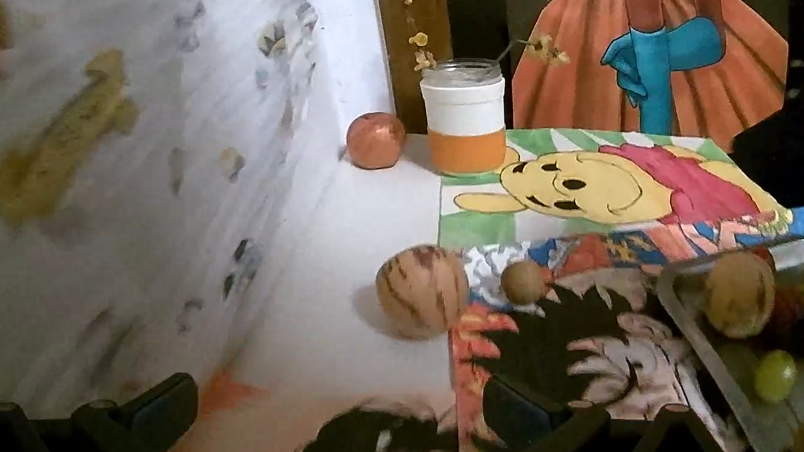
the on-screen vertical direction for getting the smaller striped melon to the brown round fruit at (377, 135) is up
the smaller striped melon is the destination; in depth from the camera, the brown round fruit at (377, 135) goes closer
